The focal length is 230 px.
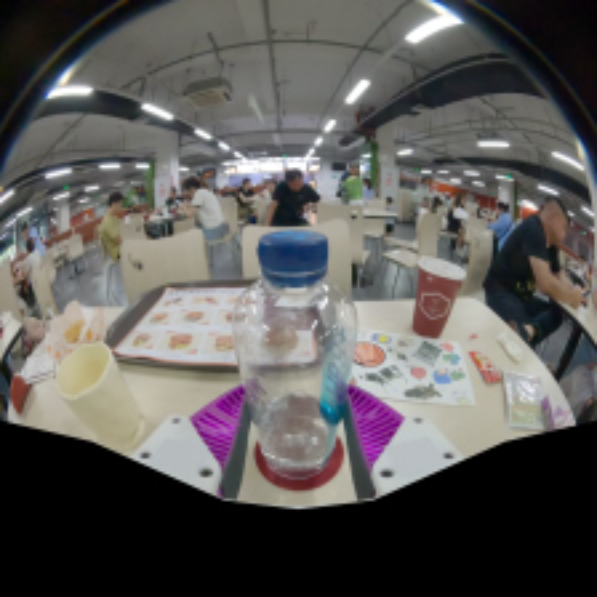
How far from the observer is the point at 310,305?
0.09 m

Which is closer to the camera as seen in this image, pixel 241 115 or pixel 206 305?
pixel 206 305

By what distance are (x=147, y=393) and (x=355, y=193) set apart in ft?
7.83

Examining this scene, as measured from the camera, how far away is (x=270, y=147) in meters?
6.54

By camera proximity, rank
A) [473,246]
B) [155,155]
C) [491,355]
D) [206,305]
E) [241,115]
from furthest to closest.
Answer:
1. [155,155]
2. [241,115]
3. [473,246]
4. [206,305]
5. [491,355]

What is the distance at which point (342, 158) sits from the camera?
6698 millimetres

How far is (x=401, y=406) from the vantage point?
24.2 centimetres

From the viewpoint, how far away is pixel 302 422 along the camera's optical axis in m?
0.11

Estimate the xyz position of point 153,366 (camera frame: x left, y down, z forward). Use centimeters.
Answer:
(22.7, 10.7, 29.6)

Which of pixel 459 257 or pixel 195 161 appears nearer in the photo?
pixel 459 257

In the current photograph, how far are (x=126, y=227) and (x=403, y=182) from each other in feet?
23.51

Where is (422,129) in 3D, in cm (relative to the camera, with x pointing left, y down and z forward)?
(-325.8, -447.1, 424.5)

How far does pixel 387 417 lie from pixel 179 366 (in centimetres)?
29.8

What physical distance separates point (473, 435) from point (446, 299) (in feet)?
0.70

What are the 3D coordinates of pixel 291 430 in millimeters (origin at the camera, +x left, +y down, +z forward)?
(4, 72, 111)

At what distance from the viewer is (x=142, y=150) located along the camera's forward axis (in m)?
4.83

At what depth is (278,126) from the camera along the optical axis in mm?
5582

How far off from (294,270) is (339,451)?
0.661 feet

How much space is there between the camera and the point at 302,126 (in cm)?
563.2

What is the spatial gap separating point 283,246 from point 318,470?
0.596ft

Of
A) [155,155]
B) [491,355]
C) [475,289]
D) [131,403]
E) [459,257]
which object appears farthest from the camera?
[155,155]

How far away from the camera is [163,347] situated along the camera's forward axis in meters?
0.33
